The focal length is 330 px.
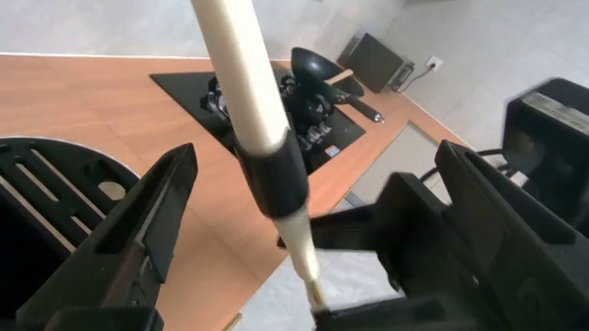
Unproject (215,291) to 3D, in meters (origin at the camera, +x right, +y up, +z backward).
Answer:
(-0.108, -0.173, -0.441)

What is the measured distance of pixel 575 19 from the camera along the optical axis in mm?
1344

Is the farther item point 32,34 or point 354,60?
point 354,60

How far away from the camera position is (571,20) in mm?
1351

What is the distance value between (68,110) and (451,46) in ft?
5.497

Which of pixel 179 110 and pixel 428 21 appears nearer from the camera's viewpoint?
pixel 179 110

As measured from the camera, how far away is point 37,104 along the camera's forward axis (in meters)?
0.512

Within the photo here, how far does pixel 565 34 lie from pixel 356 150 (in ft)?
3.694

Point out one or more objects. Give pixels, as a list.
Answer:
- holder [38, 183]
- black band [273, 173]
- dark pan [310, 69]
- handle [236, 74]

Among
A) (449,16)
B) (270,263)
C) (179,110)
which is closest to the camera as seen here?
(270,263)

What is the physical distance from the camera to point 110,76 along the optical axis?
675mm

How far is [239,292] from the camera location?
46.3cm

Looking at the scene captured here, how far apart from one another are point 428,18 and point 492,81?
17.70 inches

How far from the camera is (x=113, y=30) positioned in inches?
25.82

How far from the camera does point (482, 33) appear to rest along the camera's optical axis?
1.535 meters

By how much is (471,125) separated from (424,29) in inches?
21.93

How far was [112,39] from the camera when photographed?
68.2cm

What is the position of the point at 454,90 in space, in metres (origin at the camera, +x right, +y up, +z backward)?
(0.833, 0.390, -1.668)
